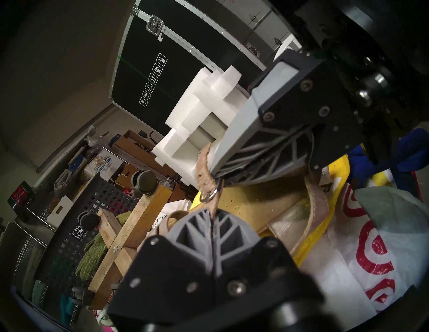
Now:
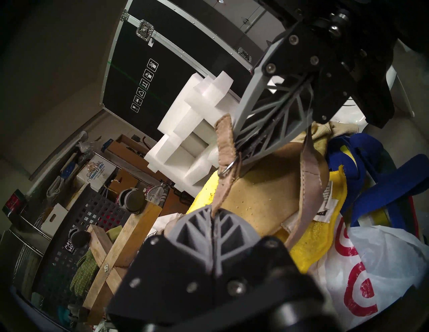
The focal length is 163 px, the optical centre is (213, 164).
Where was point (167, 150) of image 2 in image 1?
[174, 143]
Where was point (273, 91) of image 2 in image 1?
moved
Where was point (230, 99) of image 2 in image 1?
[237, 94]
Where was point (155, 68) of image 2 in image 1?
[164, 63]
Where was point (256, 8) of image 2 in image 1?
[263, 7]
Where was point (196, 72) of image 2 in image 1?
[204, 66]
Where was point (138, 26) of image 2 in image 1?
[148, 21]
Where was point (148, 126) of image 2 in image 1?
[156, 120]
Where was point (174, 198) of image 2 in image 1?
[179, 193]
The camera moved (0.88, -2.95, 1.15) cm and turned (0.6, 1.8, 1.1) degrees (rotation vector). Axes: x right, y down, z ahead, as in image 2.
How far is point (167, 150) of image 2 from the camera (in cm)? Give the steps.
In image 1: (174, 143)
Lens distortion: small
Corrected for the turn = (174, 143) rotated by (-0.6, -1.8, -1.1) degrees = (168, 145)
Shift in y = 145 - 150 = -5 px, too small to triangulate
Estimated depth: about 105.2 cm
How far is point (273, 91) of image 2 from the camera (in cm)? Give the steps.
In image 1: it moved, so can't triangulate
Estimated depth: about 9.4 cm
